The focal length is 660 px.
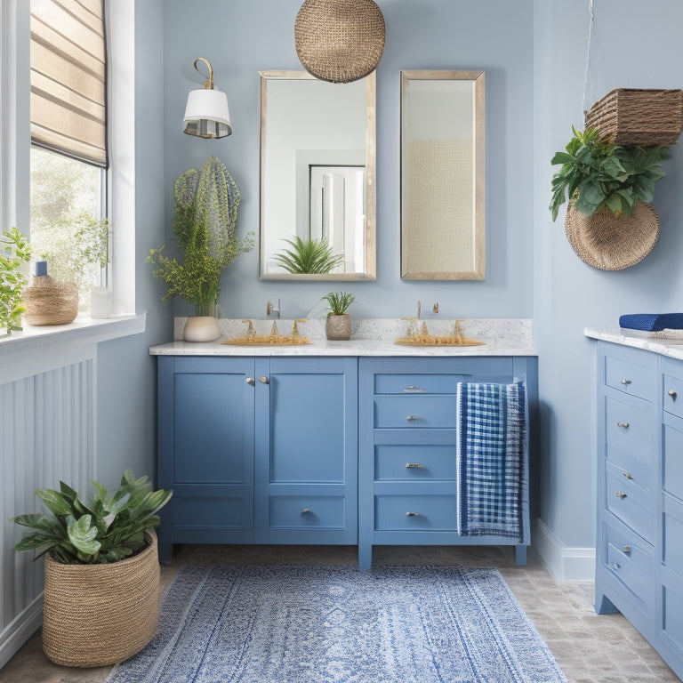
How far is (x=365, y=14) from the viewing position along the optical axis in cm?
291

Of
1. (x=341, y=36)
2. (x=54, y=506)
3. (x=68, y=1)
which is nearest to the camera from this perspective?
(x=54, y=506)

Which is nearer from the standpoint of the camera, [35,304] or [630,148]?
[35,304]

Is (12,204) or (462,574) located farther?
(462,574)

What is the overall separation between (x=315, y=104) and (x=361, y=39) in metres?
0.39

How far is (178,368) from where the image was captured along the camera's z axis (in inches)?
109

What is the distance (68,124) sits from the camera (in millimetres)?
2381

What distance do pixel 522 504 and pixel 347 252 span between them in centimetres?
140

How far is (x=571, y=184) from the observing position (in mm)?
2424

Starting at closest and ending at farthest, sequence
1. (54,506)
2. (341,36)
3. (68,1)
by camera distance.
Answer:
(54,506) < (68,1) < (341,36)

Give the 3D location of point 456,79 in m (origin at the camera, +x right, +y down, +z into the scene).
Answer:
(0.55, -1.25, 3.13)

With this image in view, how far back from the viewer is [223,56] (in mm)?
3154

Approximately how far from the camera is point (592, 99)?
2.63 m

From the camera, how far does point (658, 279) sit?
2.59m

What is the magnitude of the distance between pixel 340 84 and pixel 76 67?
3.91 feet

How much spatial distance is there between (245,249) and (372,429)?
3.56 feet

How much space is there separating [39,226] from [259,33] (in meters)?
1.58

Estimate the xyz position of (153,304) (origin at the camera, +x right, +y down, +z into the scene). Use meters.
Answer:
(-0.85, -0.17, 2.96)

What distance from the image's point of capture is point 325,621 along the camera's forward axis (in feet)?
7.46

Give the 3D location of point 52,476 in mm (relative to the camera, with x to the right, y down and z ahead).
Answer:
(-913, 426, 2076)

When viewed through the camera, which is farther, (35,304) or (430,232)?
(430,232)

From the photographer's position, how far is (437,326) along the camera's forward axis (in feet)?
10.5

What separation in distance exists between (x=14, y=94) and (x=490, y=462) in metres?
2.10
